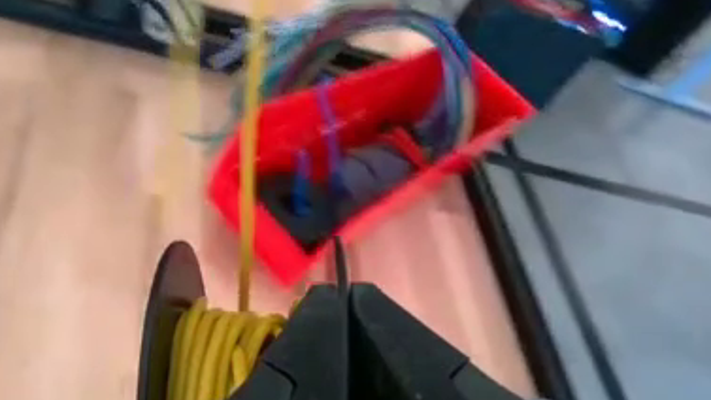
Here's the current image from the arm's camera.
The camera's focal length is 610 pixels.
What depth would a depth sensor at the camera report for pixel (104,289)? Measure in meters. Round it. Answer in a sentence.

The scene depth at pixel (104,289) is 0.4 m.

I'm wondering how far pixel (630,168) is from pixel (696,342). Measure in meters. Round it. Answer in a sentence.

The Euclidean distance from pixel (696,342) to pixel (630,168) measures 0.8 m.

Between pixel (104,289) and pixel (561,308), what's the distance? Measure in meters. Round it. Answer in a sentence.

The distance from pixel (104,289) to pixel (561,308) is 1.8 m.

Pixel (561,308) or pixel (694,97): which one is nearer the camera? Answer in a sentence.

The nearer to the camera, of pixel (561,308) and pixel (694,97), is pixel (561,308).

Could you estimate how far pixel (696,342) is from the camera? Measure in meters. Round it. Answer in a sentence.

Pixel (696,342) lies at roughly 2.1 m from the camera.

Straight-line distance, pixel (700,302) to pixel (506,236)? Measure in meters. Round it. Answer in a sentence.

The estimated distance from pixel (506,236) to pixel (700,302) is 2.0 m.

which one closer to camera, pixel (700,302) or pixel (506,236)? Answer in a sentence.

In the depth comparison of pixel (700,302) and pixel (506,236), the closer one is pixel (506,236).

